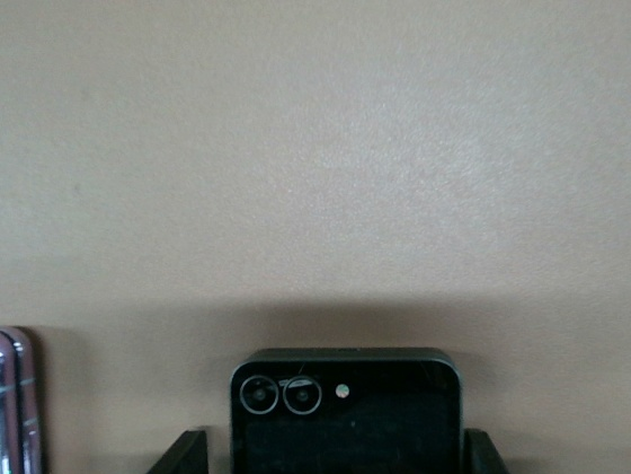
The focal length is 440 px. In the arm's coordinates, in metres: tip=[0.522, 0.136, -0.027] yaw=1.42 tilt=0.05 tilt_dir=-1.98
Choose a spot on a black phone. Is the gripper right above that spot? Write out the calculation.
Black phone: at (347, 446)
Spot straight below the gripper: (336, 441)
Gap right in the picture ~ 0.007 m
Gap up in the picture ~ 0.012 m
Picture right, in the arm's axes = (cos(yaw), sin(yaw)) = (cos(1.42), sin(1.42)) = (0.150, 0.989)
Picture up, in the arm's axes = (-sin(yaw), cos(yaw)) = (-0.989, 0.150)
Move = gap right * picture right + gap up * picture up = 0.007 * (0.150, 0.989) + 0.012 * (-0.989, 0.150) = (-0.011, 0.009) m
Goal = tip + move = (0.522, 0.136) + (-0.011, 0.009) = (0.511, 0.145) m
Length of the move = sqrt((-0.011)**2 + 0.009**2) = 0.014 m
Lined up (within 0.02 m)? 0.014 < 0.02, so yes
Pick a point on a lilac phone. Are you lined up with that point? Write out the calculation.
Lilac phone: at (17, 423)
Spot straight below the gripper: (336, 441)
Gap right in the picture ~ -0.100 m
Gap up in the picture ~ 0.018 m
Picture right, in the arm's axes = (cos(yaw), sin(yaw)) = (cos(1.42), sin(1.42)) = (0.150, 0.989)
Picture up, in the arm's axes = (-sin(yaw), cos(yaw)) = (-0.989, 0.150)
Move = gap right * picture right + gap up * picture up = -0.100 * (0.150, 0.989) + 0.018 * (-0.989, 0.150) = (-0.033, -0.096) m
Goal = tip + move = (0.522, 0.136) + (-0.033, -0.096) = (0.489, 0.040) m
Length of the move = sqrt((-0.033)**2 + (-0.096)**2) = 0.102 m
Lined up (within 0.02 m)? 0.102 >= 0.02, so no
